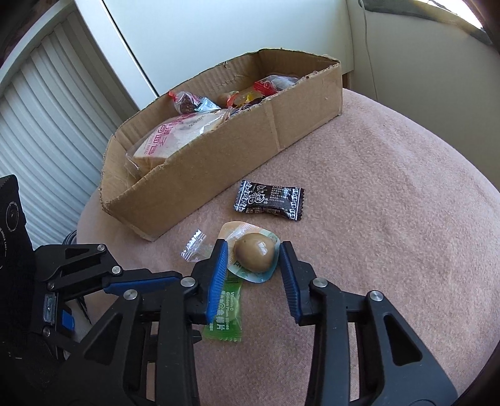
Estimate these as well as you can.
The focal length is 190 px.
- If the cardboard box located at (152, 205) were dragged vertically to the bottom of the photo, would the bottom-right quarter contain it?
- no
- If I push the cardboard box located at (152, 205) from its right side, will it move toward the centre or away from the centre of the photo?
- away from the centre
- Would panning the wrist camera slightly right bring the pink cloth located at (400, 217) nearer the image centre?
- yes
